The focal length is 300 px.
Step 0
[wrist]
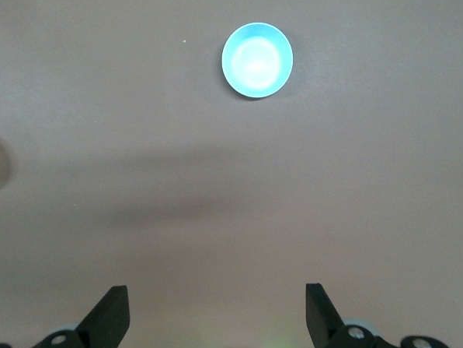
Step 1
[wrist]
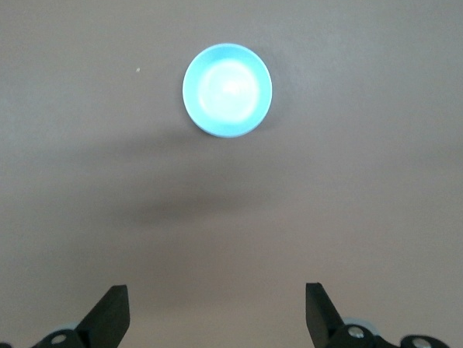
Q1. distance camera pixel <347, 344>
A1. Approx. 9.6 centimeters.

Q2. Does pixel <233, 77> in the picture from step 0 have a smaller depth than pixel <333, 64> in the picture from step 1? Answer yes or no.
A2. No.

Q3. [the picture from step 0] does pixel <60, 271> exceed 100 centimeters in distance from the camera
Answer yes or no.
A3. No.

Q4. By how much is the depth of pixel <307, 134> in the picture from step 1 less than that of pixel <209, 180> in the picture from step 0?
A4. 13.9 centimeters.

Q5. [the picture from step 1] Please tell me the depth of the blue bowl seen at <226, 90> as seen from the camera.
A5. Approx. 44.7 centimeters.

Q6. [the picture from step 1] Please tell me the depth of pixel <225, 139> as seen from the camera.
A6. Approx. 46.3 centimeters.

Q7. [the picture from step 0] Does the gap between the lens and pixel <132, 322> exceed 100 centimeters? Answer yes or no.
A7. No.

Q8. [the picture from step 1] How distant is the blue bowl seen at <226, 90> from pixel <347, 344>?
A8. Approx. 39.7 centimeters.

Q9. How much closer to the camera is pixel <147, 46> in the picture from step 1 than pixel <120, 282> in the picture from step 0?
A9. 21.0 centimeters.

